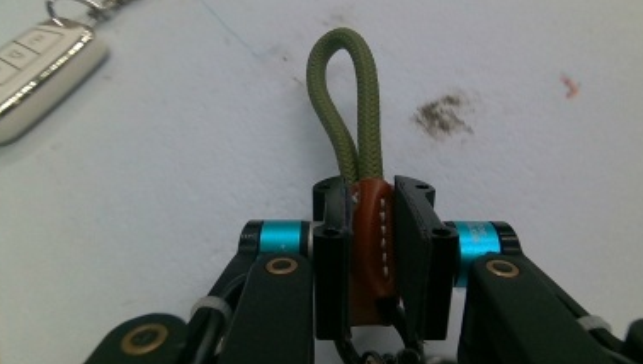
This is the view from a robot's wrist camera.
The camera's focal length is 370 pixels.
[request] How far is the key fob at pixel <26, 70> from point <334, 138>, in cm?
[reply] 14.2
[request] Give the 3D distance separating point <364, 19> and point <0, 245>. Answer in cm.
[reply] 17.9
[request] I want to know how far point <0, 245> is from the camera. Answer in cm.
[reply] 14.4
